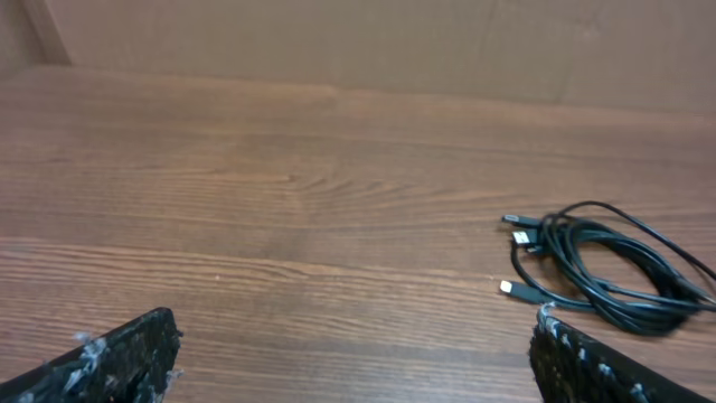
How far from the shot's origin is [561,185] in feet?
1.388

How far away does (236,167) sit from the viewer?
1.351 feet

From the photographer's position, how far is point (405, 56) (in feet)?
1.845

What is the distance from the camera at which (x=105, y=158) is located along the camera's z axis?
16.23 inches

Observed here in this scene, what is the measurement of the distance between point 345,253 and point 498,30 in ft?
1.393

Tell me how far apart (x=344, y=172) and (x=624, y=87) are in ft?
1.624

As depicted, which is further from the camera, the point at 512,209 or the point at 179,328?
the point at 512,209

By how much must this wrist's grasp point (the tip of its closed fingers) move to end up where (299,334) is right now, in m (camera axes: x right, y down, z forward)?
(-0.043, 0.063, 0.169)

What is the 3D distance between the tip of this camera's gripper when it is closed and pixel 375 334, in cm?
18.5

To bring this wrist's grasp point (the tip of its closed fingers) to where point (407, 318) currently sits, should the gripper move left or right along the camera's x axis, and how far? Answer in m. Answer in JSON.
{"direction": "right", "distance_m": 0.038}

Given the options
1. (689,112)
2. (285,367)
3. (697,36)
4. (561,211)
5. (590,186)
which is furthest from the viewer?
(689,112)

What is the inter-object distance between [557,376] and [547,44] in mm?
586

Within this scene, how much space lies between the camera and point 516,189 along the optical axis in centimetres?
41.1

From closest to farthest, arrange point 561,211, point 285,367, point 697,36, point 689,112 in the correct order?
1. point 285,367
2. point 561,211
3. point 697,36
4. point 689,112

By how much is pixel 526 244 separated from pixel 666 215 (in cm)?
18.8

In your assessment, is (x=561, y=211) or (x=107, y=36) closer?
(x=561, y=211)

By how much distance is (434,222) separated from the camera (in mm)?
363

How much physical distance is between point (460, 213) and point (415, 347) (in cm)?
16.0

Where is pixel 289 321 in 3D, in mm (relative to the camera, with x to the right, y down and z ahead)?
(-52, 89, 271)

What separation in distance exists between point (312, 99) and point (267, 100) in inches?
2.63

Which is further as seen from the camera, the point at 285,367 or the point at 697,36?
the point at 697,36

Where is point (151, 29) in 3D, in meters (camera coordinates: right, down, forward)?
(-0.319, -0.265, 0.552)

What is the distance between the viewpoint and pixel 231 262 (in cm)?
31.0

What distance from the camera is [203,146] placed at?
0.442 meters

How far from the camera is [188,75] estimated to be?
23.50 inches

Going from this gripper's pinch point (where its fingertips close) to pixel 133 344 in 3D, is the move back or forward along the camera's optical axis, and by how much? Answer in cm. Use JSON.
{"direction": "back", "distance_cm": 1.8}

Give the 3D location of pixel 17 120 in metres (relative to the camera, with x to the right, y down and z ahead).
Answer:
(-0.439, -0.105, 0.462)
